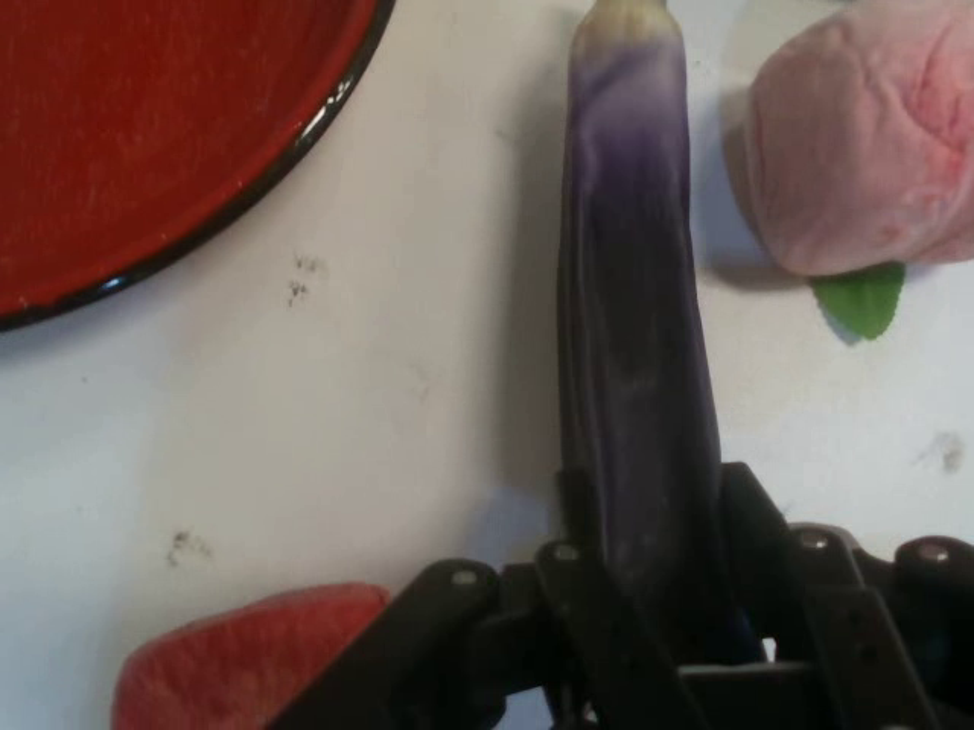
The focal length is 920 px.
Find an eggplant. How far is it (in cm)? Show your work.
Location: (641, 441)
Opposite edges: (561, 343), (700, 327)
Span in pixels = √((700 - 561)² + (343 - 327)²) = 140 px
True span ≈ 2.9 cm
Depth = focal length × true span / span in pixels = 920 × 2.9 / 140 = 19.1 cm
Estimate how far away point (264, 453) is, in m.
0.238
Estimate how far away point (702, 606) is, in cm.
16.7
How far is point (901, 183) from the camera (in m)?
0.204
